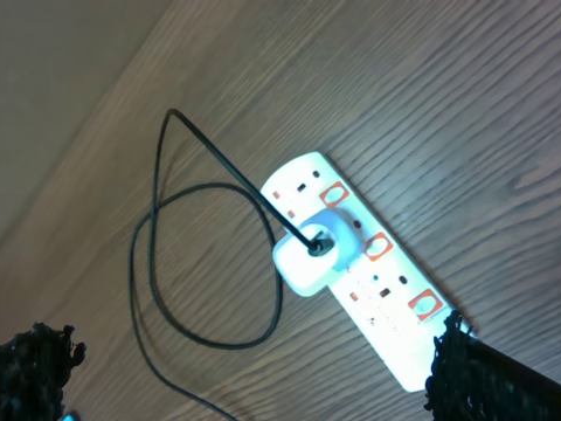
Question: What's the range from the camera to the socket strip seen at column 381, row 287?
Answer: around 303 mm

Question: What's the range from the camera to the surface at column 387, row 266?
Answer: around 302 mm

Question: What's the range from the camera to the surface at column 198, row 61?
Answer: around 415 mm

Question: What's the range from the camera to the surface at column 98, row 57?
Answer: around 437 mm

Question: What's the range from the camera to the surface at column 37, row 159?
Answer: around 507 mm

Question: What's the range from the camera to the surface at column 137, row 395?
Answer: around 455 mm

